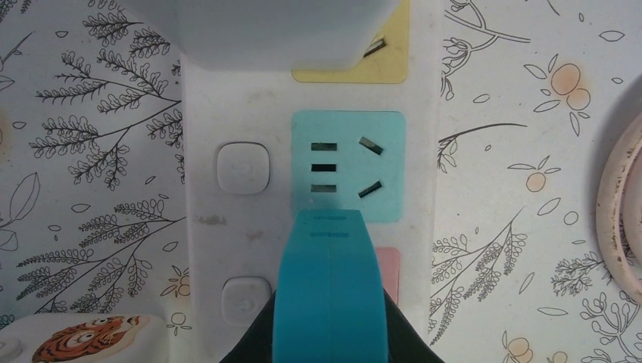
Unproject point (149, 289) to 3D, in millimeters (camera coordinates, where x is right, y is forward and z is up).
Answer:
(-70, 132, -44)

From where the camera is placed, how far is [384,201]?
10.1 centimetres

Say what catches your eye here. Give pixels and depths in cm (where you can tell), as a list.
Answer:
- white plug (257, 30)
- strip (201, 189): 9.8 cm
- teal socket (348, 166): 9.9 cm

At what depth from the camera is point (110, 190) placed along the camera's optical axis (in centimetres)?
12.6

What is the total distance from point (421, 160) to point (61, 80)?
0.132 meters

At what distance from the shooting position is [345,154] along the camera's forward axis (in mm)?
99

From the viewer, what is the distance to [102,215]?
127 millimetres

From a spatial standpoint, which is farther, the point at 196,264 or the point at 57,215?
the point at 57,215

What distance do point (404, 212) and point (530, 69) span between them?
8.2 cm

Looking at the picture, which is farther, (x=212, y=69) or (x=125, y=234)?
(x=125, y=234)

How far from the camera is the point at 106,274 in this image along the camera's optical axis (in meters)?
0.130

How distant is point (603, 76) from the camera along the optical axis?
13.0 centimetres

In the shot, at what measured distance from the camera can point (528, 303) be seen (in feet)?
0.462

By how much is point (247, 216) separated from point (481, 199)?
0.311 feet

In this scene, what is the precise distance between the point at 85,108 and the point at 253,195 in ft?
0.258

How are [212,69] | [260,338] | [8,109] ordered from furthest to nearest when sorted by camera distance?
1. [8,109]
2. [212,69]
3. [260,338]

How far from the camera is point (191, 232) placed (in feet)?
0.325

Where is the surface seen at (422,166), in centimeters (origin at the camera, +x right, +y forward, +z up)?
(3.1, 10.1, 0.4)
